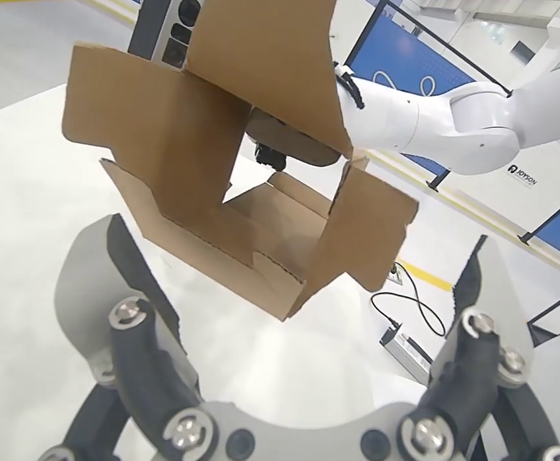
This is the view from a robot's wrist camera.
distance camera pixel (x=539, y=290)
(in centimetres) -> approximately 257.2 cm
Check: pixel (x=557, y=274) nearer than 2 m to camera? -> no
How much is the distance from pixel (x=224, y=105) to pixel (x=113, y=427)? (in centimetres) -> approximately 13.8 cm
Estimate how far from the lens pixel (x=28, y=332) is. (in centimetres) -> approximately 28.2 cm
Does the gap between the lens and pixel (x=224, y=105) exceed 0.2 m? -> no
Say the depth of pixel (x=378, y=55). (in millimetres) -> approximately 2601 mm
